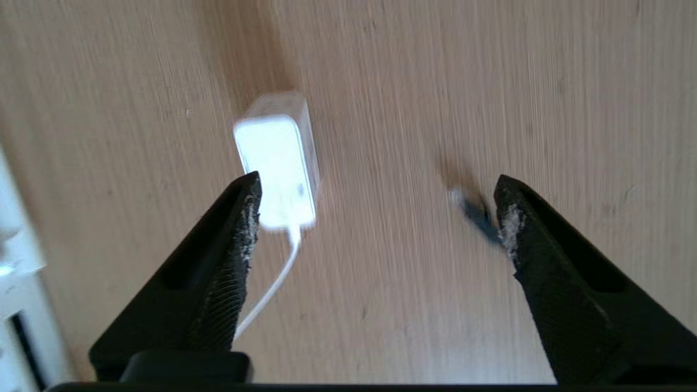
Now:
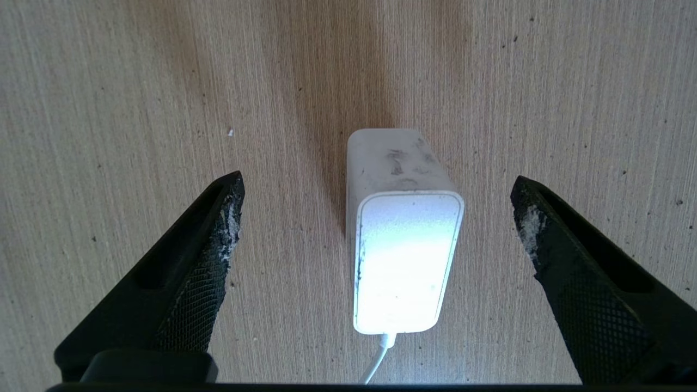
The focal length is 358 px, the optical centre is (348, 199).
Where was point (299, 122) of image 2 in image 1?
[232, 98]
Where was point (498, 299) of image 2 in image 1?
[400, 218]
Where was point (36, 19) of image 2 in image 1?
[63, 52]
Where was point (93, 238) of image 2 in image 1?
[108, 192]
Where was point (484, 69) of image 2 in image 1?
[353, 44]
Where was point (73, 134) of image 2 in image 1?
[90, 123]
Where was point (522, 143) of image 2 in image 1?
[393, 95]
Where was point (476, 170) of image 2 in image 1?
[361, 119]
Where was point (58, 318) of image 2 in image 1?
[92, 251]
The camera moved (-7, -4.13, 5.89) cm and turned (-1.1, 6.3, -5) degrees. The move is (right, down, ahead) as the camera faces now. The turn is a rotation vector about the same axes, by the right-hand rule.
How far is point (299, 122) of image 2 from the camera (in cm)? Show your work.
In image 1: (232, 98)
Lens distortion: small
With the camera's turn undone = (232, 98) rotated by (1.1, -6.3, 5) degrees = (196, 74)
Parallax in x = 196 - 299 = -103 px
Pixels from centre = 196 - 348 = -152 px
Depth = (focal length * move right - pixels from centre * move ahead) / parallax = (358 * (-7) - (-152) * 5.89) / (-103) = (-2506 - (-895.28)) / (-103) = -1610.72 / (-103) = 15.6 cm
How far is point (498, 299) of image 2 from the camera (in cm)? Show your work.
In image 1: (400, 218)
Lens distortion: small
With the camera's turn undone = (400, 218) rotated by (1.1, -6.3, 5) degrees = (359, 214)
Parallax in x = 359 - 498 = -139 px
Pixels from centre = 359 - 348 = 11 px
Depth = (focal length * move right - pixels from centre * move ahead) / parallax = (358 * (-7) - 11 * 5.89) / (-139) = (-2506 - 64.79) / (-139) = -2570.79 / (-139) = 18.5 cm
